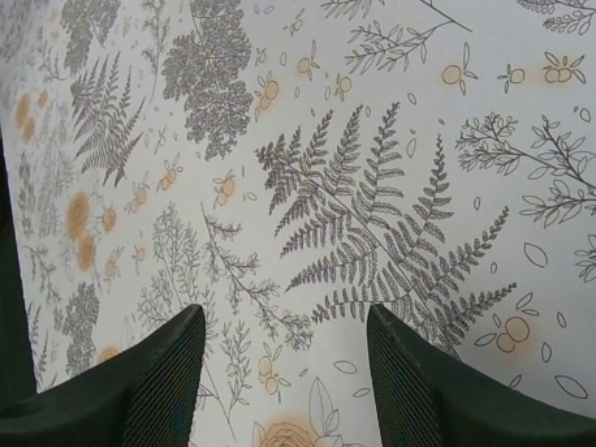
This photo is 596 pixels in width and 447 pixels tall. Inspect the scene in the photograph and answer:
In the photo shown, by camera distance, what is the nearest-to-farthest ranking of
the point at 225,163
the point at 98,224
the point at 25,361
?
the point at 225,163 < the point at 98,224 < the point at 25,361

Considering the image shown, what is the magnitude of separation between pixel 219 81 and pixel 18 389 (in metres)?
0.334

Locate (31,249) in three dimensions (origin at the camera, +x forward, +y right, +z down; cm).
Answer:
(47.8, -25.3, 2.5)

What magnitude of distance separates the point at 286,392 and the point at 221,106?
0.175 meters

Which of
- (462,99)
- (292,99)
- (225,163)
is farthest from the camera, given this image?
(225,163)

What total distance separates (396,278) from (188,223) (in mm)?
153

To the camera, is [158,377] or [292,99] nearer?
[158,377]

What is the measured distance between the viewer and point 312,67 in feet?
0.890

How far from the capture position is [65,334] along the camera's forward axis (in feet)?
1.321

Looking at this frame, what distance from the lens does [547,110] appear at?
0.187 meters

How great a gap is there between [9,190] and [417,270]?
19.58 inches

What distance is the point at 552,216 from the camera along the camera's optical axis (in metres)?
0.179

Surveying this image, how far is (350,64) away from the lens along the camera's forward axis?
0.254 metres

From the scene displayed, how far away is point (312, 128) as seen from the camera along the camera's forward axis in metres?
0.263

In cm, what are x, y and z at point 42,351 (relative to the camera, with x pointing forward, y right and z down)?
(42.6, -21.9, 10.9)

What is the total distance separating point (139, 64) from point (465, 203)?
0.295 metres

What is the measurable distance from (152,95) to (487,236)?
27.2cm

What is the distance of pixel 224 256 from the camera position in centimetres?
29.1

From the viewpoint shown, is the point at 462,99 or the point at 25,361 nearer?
the point at 462,99

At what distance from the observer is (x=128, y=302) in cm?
34.9

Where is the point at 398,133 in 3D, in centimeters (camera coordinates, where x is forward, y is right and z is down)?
(22.8, 4.4, -3.9)

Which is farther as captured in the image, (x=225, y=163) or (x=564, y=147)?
(x=225, y=163)

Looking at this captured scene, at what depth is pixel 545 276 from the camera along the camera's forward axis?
17.6 centimetres
